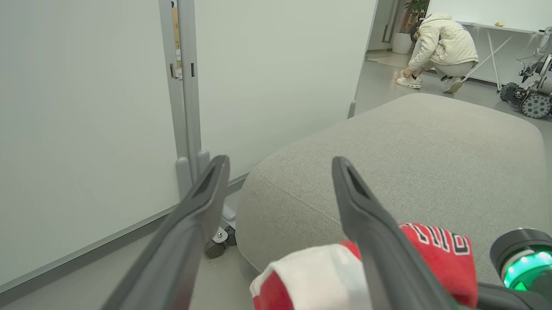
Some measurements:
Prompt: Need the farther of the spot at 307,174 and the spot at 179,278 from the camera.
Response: The spot at 307,174

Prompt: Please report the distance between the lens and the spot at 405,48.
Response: Around 4.26 m

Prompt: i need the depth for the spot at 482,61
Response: Around 3.07 m

